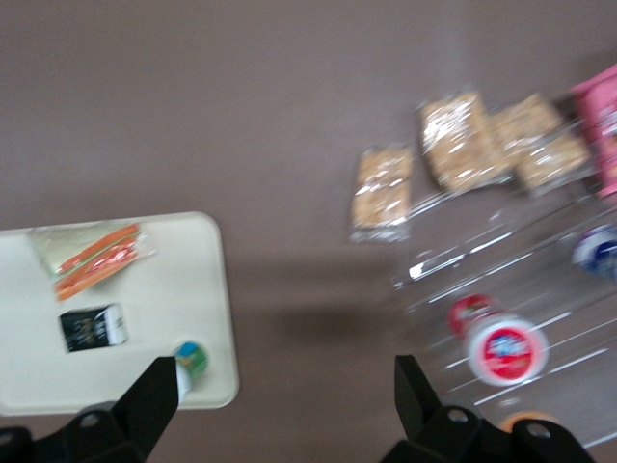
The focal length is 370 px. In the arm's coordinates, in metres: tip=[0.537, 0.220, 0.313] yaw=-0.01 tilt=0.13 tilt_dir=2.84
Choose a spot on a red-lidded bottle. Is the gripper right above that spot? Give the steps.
Red-lidded bottle: pixel (506, 348)
Spot straight below the gripper: (337, 250)
Offset right in the image ≈ 0.145 m
Offset up in the image ≈ -0.056 m
Image right, in the arm's axes = (cos(yaw), sin(yaw)) = (cos(-0.01), sin(-0.01)) = (1.000, -0.010)
Image up, in the arm's axes = (-sin(yaw), cos(yaw)) = (0.010, 1.000)
Move = offset right × image right + offset up × image up = 0.145 × (1.000, -0.010) + (-0.056) × (0.010, 1.000) = (0.144, -0.057) m
New position = tip + move = (0.537, 0.220) + (0.144, -0.057) = (0.681, 0.163) m
Length of the move = √(0.144² + (-0.057)²) = 0.155 m
Lined up (within 0.02 m)? 0.155 ≥ 0.02, so no
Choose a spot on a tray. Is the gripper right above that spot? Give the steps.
Tray: pixel (146, 288)
Spot straight below the gripper: (337, 250)
Offset right in the image ≈ -0.261 m
Offset up in the image ≈ -0.051 m
Image right, in the arm's axes = (cos(yaw), sin(yaw)) = (cos(-0.01), sin(-0.01)) = (1.000, -0.010)
Image up, in the arm's axes = (-sin(yaw), cos(yaw)) = (0.010, 1.000)
Move = offset right × image right + offset up × image up = -0.261 × (1.000, -0.010) + (-0.051) × (0.010, 1.000) = (-0.262, -0.048) m
New position = tip + move = (0.537, 0.220) + (-0.262, -0.048) = (0.275, 0.172) m
Length of the move = √((-0.262)² + (-0.048)²) = 0.266 m
Lined up (within 0.02 m)? 0.266 ≥ 0.02, so no
